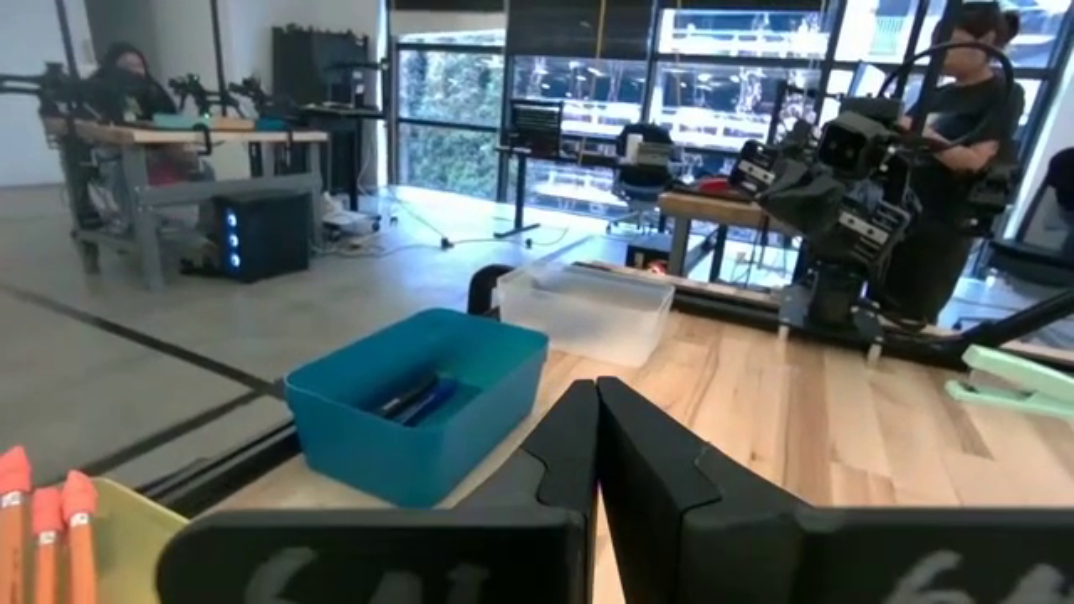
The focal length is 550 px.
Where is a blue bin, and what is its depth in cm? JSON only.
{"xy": [400, 462], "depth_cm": 32.2}
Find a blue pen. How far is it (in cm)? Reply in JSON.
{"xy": [442, 393], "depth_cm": 48.5}
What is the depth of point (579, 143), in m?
4.29
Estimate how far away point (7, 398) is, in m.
1.77
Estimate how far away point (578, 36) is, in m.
4.19
